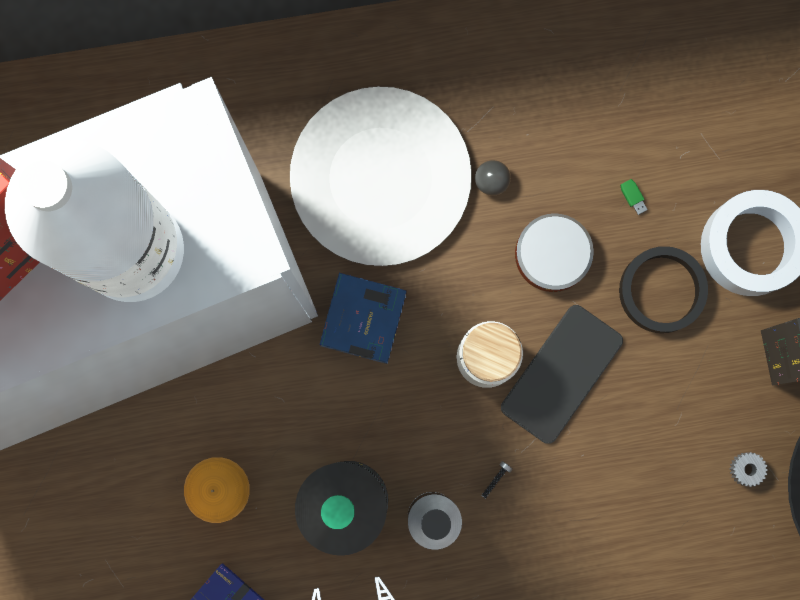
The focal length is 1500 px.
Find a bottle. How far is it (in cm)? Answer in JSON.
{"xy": [434, 520], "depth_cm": 149.8}
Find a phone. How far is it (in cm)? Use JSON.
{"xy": [562, 374], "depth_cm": 167.2}
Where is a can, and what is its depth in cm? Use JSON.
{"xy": [554, 252], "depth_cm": 165.8}
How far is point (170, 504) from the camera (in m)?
1.67
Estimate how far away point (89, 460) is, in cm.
167.0
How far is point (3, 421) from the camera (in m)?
1.43
